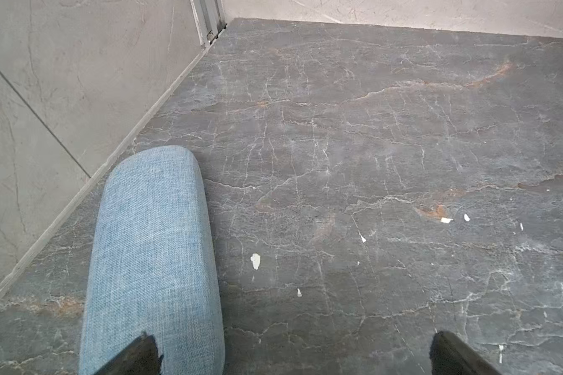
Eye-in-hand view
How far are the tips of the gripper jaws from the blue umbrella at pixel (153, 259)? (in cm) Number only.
9.0

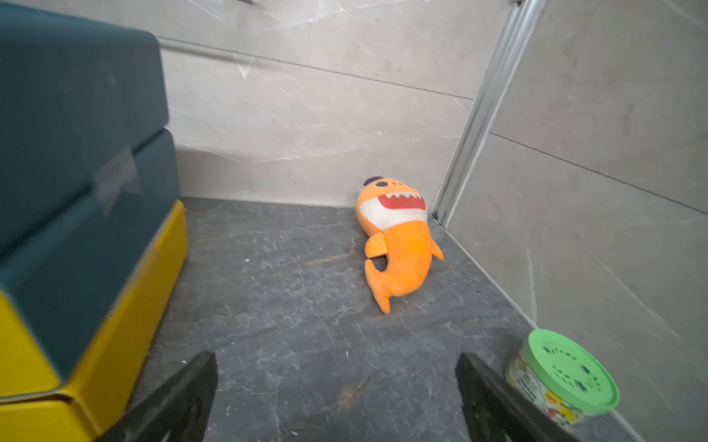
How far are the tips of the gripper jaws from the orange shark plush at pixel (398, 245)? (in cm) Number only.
26.8

